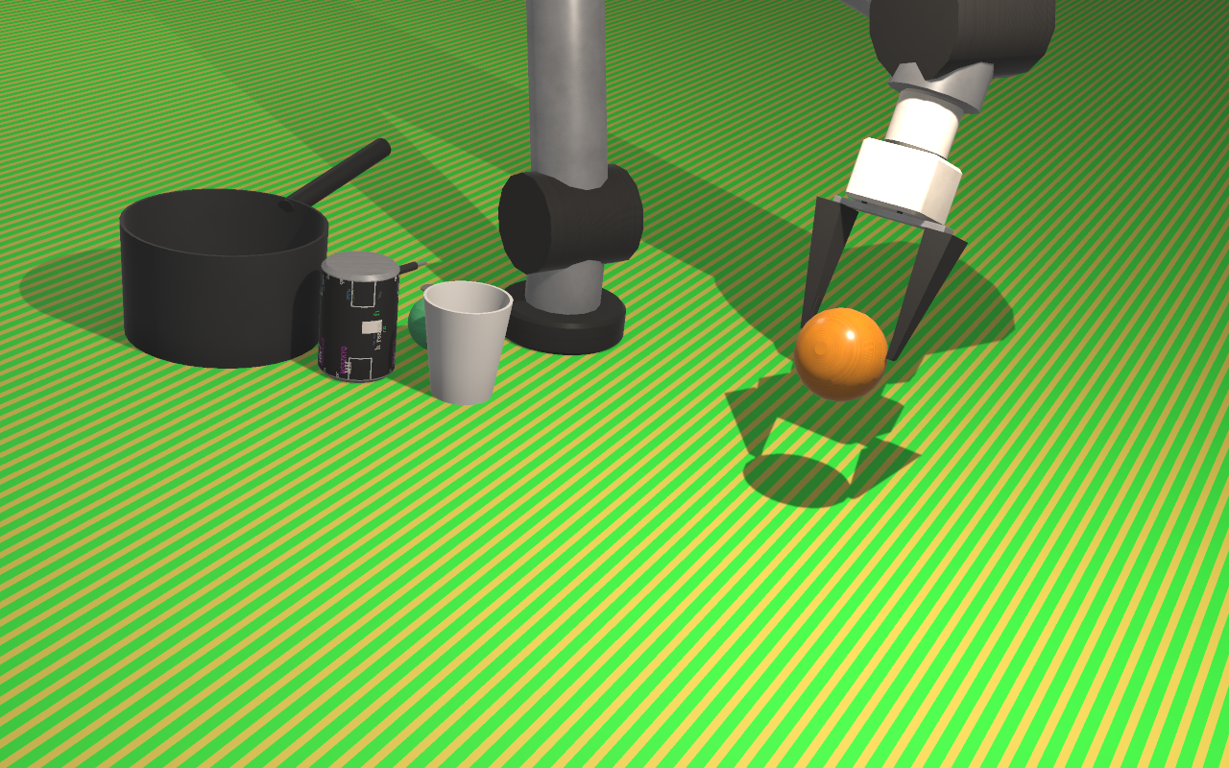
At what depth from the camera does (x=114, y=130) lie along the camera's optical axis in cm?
227.8

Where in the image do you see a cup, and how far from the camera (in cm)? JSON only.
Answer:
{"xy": [465, 339], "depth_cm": 156.4}

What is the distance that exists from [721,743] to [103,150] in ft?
4.546

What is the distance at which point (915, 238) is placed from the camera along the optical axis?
2.210 meters

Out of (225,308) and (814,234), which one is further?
(225,308)

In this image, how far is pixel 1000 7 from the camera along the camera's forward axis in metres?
1.355

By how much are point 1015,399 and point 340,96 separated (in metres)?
1.232

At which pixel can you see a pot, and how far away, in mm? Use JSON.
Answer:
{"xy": [229, 290], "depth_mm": 1587}

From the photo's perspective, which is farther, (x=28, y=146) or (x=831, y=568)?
(x=28, y=146)

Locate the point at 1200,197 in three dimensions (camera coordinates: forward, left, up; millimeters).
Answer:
(2535, -876, 279)

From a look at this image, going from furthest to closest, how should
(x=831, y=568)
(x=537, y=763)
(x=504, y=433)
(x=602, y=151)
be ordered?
(x=602, y=151) > (x=504, y=433) > (x=831, y=568) > (x=537, y=763)

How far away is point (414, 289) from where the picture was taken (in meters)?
1.860

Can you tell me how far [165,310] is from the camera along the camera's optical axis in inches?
63.02

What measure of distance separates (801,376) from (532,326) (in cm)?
39.9

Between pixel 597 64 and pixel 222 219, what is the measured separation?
423 millimetres

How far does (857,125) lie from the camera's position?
8.902 ft

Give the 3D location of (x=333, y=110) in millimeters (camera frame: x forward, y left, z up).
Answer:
(2474, 409, 398)

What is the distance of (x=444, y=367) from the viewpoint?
1585mm

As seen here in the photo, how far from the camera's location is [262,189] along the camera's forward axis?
211.6cm
